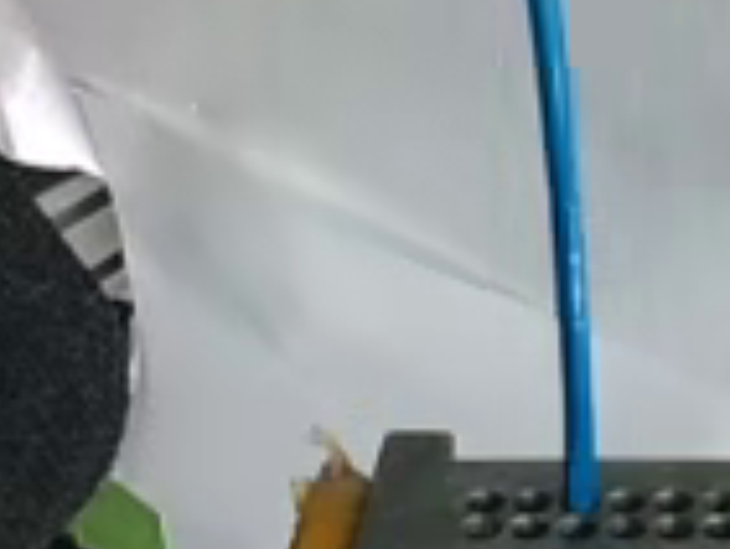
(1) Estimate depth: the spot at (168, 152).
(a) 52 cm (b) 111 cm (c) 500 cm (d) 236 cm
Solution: a
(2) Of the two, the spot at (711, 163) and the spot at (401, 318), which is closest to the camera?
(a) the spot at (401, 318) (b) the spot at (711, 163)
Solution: b
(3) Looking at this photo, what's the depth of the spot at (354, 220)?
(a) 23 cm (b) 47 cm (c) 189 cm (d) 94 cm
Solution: b
